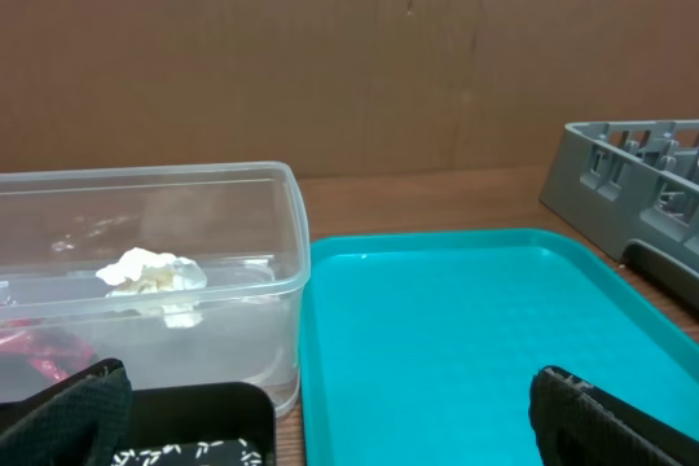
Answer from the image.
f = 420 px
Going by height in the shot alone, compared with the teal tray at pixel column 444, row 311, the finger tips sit lower.
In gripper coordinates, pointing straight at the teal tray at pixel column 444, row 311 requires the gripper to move down.
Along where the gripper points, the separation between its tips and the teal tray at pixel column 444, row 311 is 0.229 m.
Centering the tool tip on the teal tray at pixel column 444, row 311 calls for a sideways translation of 0.098 m right.
